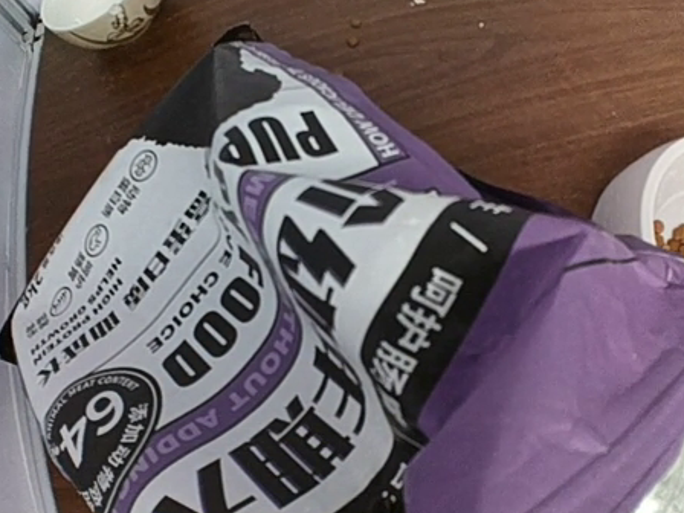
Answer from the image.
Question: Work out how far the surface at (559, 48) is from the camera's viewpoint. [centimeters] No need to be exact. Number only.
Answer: 34

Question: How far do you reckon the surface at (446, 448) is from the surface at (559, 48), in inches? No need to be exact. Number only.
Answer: 14

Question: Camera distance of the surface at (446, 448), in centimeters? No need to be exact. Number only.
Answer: 7

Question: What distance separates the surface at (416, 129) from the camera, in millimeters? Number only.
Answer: 343

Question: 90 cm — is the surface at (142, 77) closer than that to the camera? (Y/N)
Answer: Y

